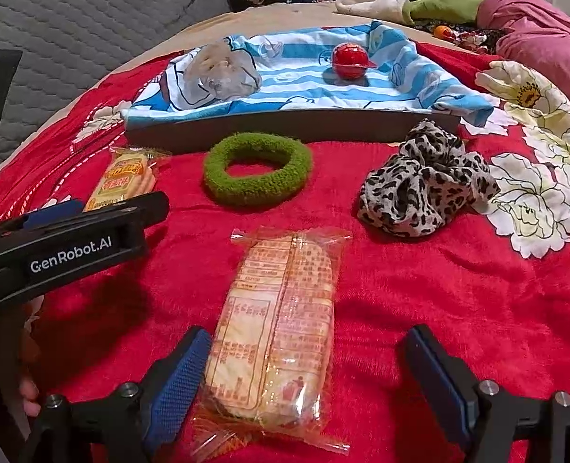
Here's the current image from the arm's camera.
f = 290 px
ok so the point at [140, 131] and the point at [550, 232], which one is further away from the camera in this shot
point at [140, 131]

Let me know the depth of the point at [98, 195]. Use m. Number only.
0.176

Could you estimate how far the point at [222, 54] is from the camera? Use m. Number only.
0.268

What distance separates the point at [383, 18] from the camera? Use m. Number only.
0.739

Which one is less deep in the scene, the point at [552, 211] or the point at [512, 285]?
point at [512, 285]

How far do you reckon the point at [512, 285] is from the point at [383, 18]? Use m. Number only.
0.992

